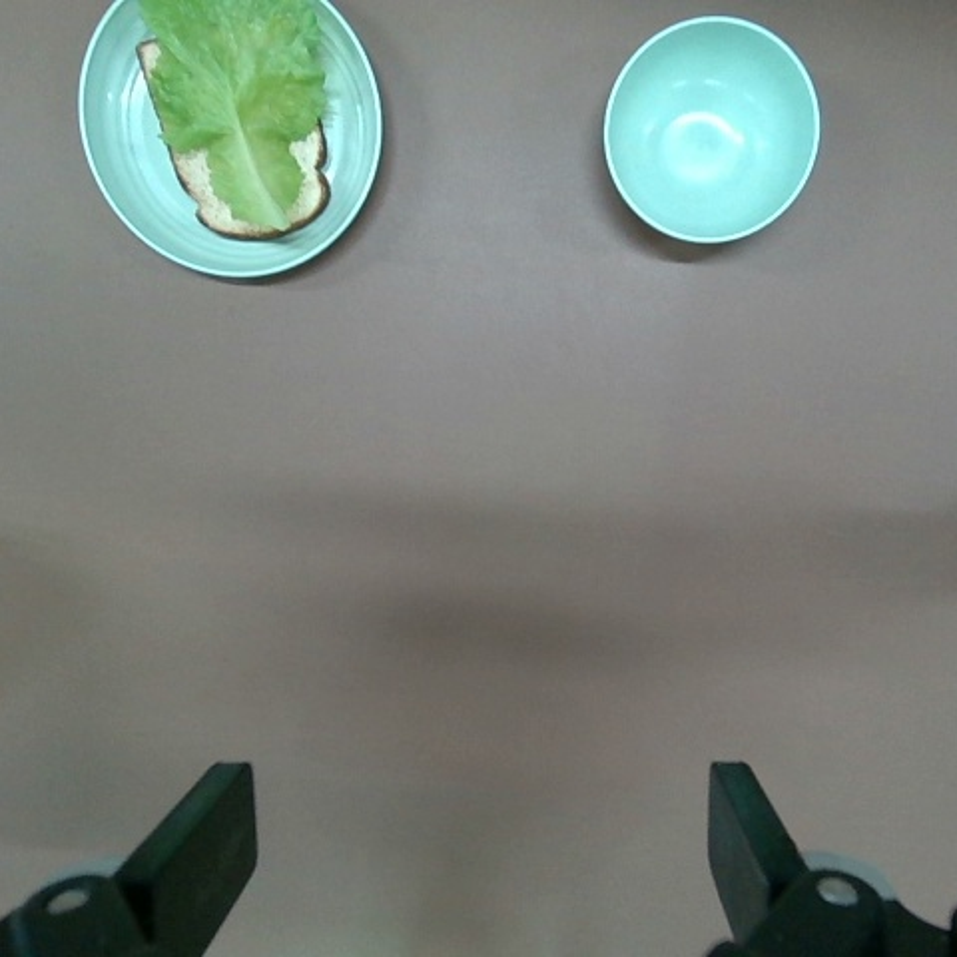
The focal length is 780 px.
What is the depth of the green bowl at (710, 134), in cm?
49.4
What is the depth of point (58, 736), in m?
0.614
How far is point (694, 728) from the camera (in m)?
0.614
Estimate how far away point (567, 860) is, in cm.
63.5
